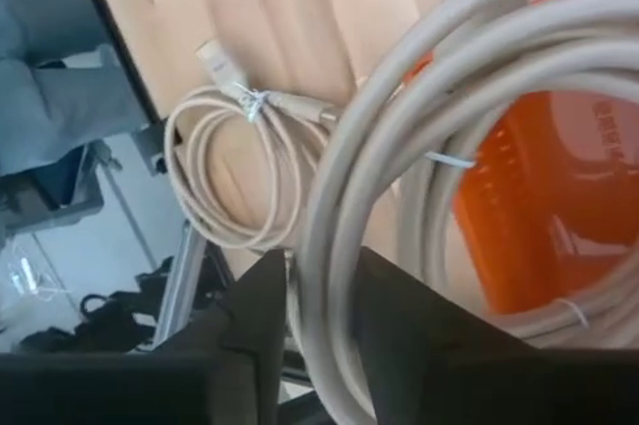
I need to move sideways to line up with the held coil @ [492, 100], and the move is 0.037 m right.
